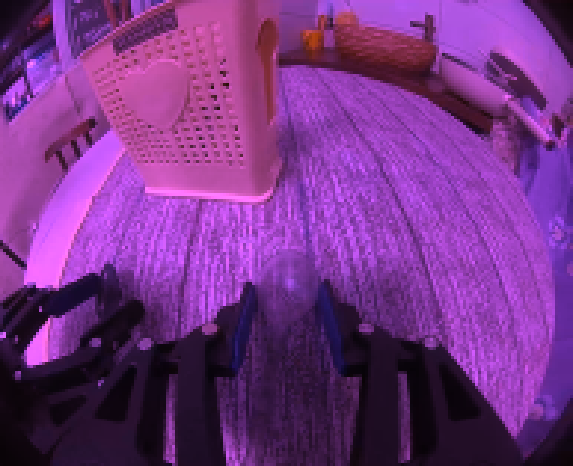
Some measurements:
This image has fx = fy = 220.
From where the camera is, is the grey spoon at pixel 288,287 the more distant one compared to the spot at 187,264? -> no
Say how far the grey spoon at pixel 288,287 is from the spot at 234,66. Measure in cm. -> ~11.8 cm
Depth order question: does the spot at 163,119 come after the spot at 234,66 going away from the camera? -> yes
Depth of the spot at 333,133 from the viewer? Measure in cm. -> ~23.2 cm
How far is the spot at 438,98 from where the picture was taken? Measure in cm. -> ~42.1 cm
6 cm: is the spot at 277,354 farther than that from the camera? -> yes
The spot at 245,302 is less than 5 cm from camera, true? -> no
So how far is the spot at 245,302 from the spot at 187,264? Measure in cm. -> ~6.7 cm
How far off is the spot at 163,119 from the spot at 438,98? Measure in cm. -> ~65.9 cm
